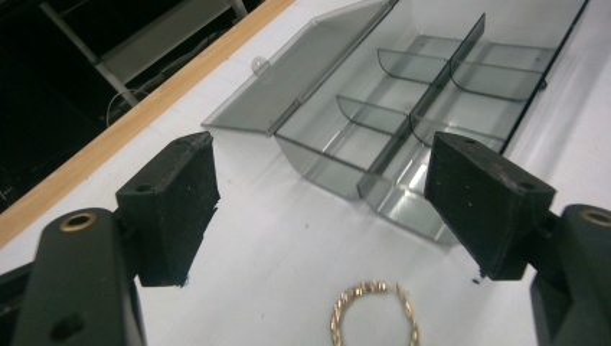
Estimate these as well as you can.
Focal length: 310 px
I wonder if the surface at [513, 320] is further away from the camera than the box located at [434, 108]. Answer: No
